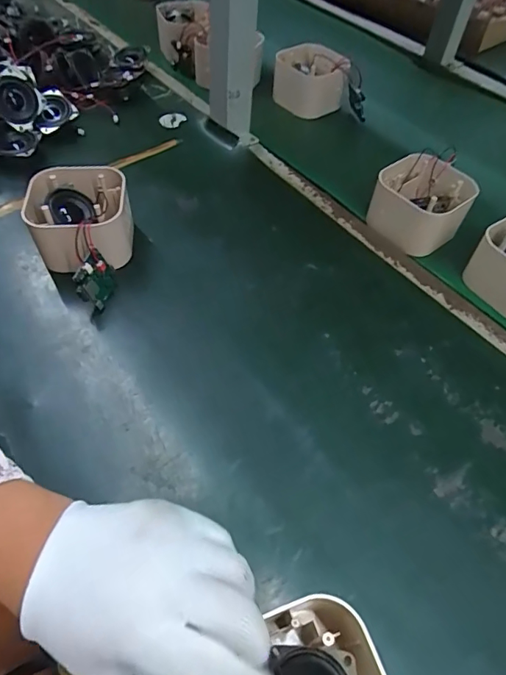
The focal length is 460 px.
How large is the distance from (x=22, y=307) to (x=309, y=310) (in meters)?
0.27

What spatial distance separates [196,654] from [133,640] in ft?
0.09

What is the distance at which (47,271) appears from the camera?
17.58 inches

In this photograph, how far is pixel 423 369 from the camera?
404 mm

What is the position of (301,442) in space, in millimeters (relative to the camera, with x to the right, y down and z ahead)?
(38, 82, 360)

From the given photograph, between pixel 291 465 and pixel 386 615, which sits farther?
pixel 291 465

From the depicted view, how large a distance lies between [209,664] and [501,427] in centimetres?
28.8

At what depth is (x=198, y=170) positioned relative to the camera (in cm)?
55.8

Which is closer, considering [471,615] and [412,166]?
[471,615]

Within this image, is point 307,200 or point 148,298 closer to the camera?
point 148,298

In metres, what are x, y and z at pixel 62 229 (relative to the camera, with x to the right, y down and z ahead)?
(-0.168, -0.095, 0.406)

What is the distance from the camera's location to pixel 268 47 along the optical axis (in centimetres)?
70.2

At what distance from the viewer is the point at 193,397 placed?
37.7 centimetres

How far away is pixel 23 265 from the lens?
0.45 m

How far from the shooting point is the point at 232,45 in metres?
0.53

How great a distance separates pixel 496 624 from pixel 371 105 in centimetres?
84.1

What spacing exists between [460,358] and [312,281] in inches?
6.09

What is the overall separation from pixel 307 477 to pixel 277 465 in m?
0.02

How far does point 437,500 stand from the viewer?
337mm

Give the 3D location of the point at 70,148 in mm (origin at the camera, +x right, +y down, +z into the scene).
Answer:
(-228, -237, 576)

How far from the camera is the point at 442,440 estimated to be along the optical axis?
14.40 inches

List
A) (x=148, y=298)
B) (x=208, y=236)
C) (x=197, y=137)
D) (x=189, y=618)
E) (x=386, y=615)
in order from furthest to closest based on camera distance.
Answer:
(x=197, y=137)
(x=208, y=236)
(x=148, y=298)
(x=386, y=615)
(x=189, y=618)

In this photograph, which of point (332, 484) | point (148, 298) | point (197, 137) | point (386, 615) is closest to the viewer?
point (386, 615)
